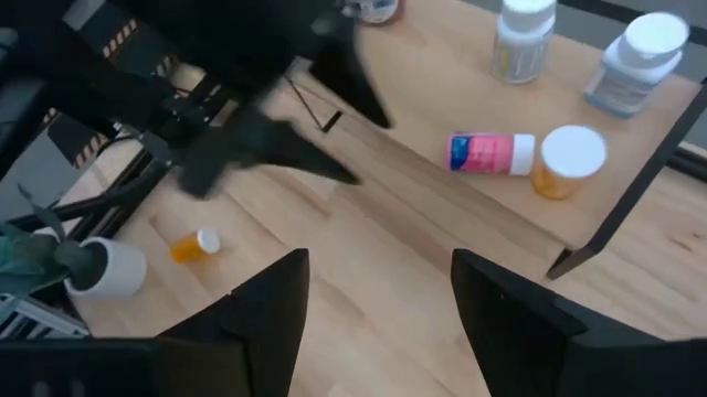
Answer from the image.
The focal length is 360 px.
end effector to the white cap at 572,150 axial - 0.18 metres
the white cap at 572,150 left-right relation to gripper - Right
the pink bottle at 482,153 horizontal offset from tool tip - 0.11 metres right
the pink bottle at 482,153 forward offset from fingertips along the approach axis - 0.23 metres
